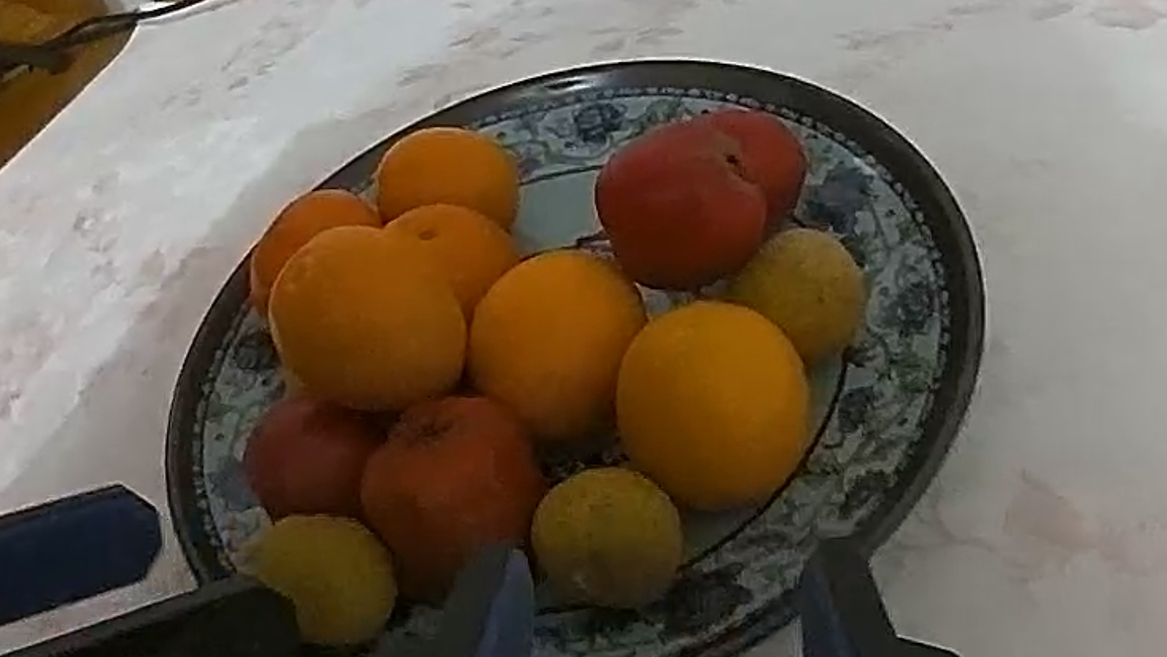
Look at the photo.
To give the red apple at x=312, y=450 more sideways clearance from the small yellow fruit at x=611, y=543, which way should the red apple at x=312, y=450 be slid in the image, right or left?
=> left
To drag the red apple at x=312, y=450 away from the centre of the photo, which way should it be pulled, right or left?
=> left
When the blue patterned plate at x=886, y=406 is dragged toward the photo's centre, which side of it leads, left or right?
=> left
